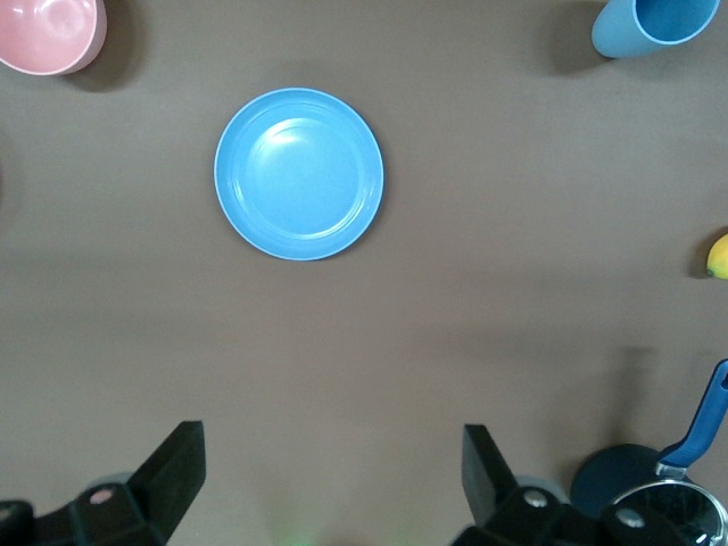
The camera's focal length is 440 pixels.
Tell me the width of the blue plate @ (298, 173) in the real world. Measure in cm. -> approximately 20.0 centimeters
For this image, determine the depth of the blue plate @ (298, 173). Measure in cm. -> approximately 53.0 centimeters
